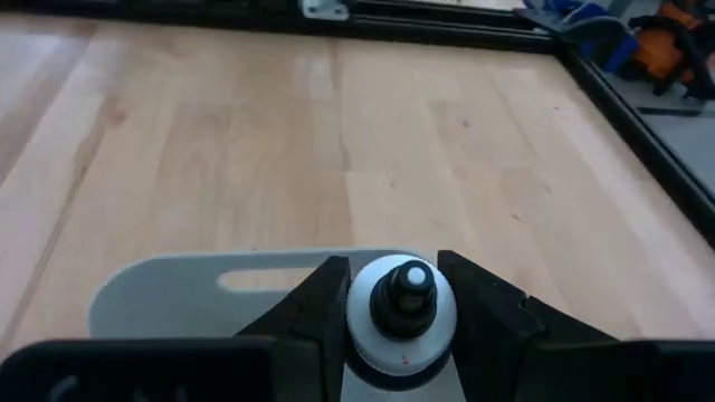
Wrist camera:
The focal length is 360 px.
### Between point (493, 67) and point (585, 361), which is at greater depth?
point (493, 67)

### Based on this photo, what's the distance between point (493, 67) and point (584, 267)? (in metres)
0.261

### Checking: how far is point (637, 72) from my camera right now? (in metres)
2.176

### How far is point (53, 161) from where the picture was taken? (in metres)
0.257

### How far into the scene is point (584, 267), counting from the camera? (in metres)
0.269

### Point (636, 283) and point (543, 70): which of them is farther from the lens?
point (543, 70)

